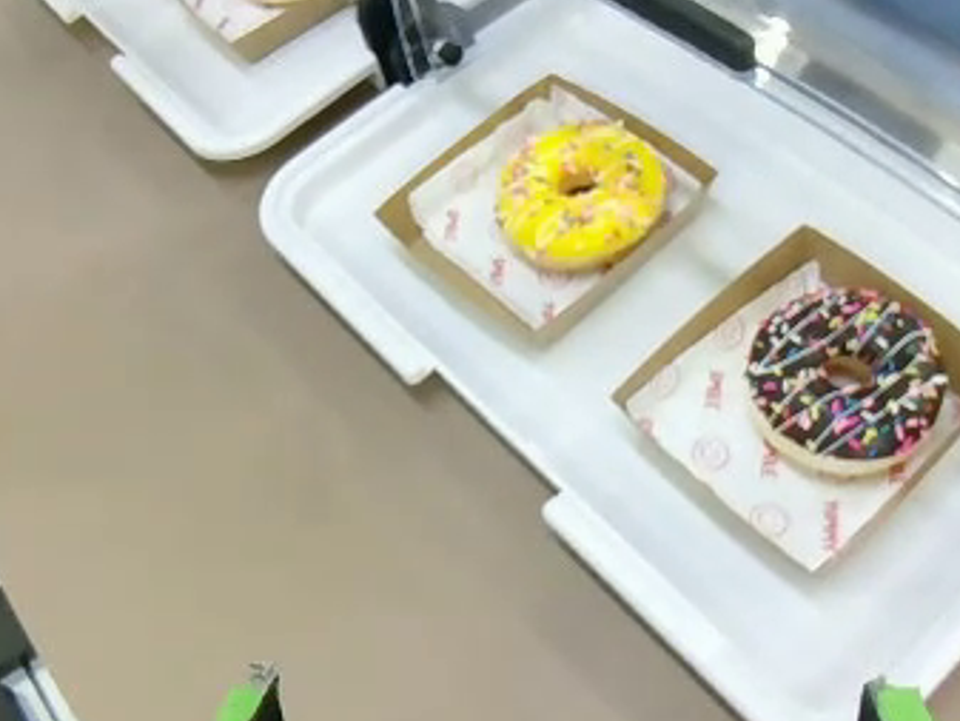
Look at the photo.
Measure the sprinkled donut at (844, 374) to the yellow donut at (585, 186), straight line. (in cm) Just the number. 18
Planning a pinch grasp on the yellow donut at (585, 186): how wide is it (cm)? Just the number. 9
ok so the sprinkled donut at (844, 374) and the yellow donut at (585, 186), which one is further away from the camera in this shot yellow donut
